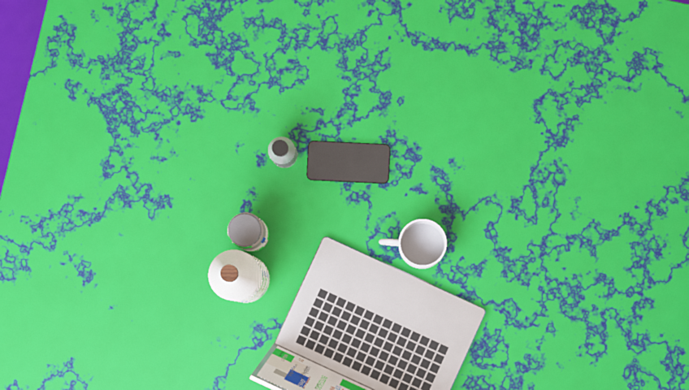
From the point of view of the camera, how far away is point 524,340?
310.8 centimetres

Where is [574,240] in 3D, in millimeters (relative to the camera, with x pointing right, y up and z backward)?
(429, -84, -3120)

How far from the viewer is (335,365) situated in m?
3.104

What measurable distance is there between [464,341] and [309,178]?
421mm

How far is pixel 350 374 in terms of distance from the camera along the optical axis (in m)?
3.102

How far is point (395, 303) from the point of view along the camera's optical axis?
311.0 centimetres

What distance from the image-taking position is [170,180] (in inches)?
124.26

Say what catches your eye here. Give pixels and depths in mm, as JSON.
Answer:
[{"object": "mug", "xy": [420, 244], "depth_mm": 3125}, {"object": "jar", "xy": [248, 231], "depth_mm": 2989}]

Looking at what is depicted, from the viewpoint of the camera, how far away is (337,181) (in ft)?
10.301

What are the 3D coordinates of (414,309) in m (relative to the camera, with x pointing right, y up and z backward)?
(0.131, -0.214, -3.108)

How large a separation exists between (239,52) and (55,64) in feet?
1.154

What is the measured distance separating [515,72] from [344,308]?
0.548m

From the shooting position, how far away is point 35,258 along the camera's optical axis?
315.3 cm

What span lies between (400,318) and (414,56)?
19.55 inches

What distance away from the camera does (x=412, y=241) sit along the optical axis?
123.08 inches
